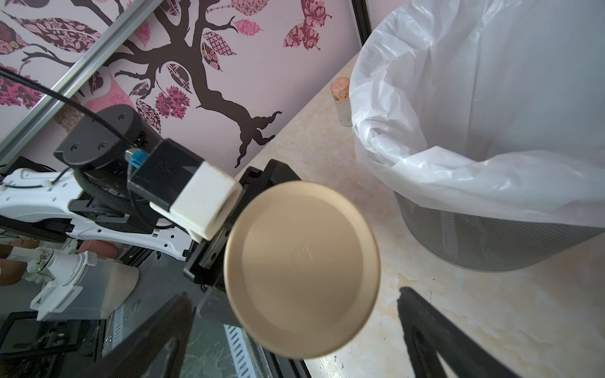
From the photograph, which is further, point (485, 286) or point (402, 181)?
point (485, 286)

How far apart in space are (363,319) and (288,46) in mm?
730

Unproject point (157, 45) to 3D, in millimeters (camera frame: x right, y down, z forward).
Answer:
(-334, -309, 514)

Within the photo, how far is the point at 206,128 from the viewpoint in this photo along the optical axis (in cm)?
67.5

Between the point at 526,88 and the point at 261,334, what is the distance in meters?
0.372

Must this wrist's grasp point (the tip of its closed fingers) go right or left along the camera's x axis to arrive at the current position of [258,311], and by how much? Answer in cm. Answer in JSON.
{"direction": "left", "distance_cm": 1.8}

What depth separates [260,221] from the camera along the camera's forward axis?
11.5cm

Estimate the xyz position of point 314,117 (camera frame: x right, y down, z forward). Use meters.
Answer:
(0.064, -0.197, 0.693)

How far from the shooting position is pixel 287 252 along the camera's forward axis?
109 millimetres

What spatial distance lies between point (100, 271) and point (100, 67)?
542 mm

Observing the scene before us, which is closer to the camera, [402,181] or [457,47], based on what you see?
[402,181]

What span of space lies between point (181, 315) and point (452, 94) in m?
0.373

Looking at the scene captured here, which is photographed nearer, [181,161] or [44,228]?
[181,161]

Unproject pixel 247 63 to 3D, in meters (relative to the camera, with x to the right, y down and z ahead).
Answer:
(-0.142, -0.330, 0.634)

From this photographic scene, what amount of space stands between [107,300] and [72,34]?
26.88 inches

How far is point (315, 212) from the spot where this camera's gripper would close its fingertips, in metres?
0.042

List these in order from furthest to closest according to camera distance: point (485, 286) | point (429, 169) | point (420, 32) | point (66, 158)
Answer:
point (485, 286) > point (420, 32) > point (66, 158) > point (429, 169)

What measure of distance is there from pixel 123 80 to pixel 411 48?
62.2 centimetres

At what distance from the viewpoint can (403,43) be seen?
242 mm

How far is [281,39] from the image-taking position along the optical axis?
646mm

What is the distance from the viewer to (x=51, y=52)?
435 millimetres

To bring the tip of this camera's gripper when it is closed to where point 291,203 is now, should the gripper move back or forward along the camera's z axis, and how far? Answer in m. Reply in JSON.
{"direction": "forward", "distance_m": 0.022}

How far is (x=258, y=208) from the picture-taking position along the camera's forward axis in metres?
0.117

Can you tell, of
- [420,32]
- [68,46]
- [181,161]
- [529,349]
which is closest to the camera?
[181,161]

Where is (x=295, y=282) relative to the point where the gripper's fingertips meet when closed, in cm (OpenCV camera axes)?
(0.0, -0.5, 0.9)

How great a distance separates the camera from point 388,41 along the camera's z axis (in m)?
0.245

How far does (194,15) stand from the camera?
52.0 cm
